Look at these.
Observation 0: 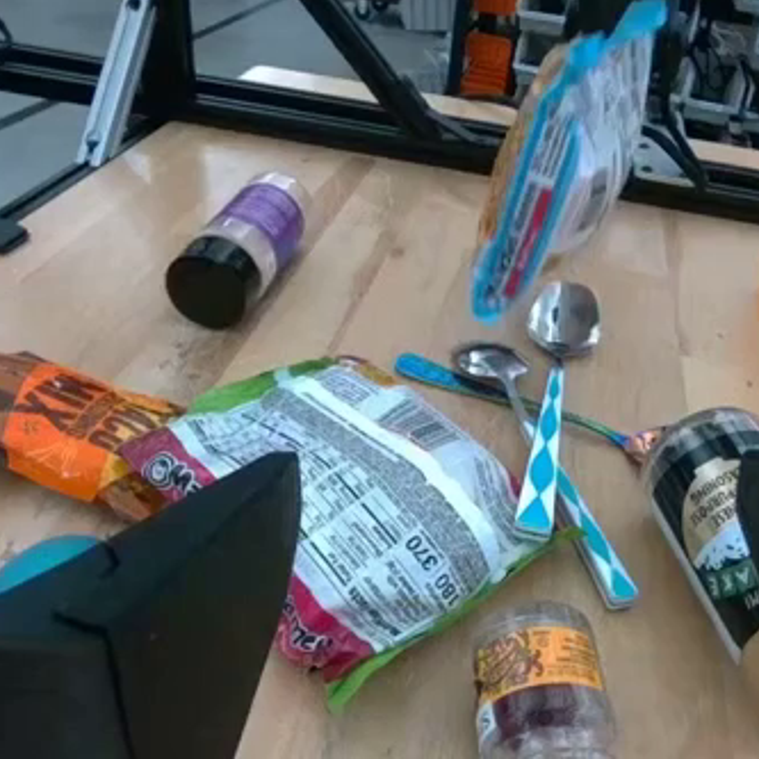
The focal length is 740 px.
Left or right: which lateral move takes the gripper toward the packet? Right.
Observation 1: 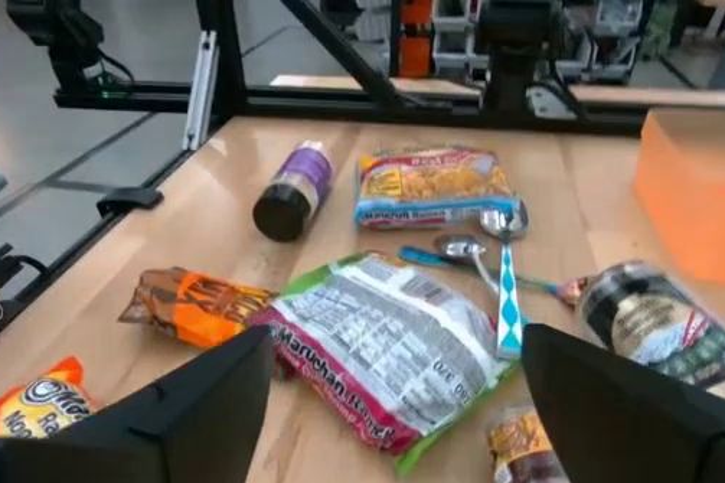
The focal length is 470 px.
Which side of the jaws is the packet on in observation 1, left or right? Left.
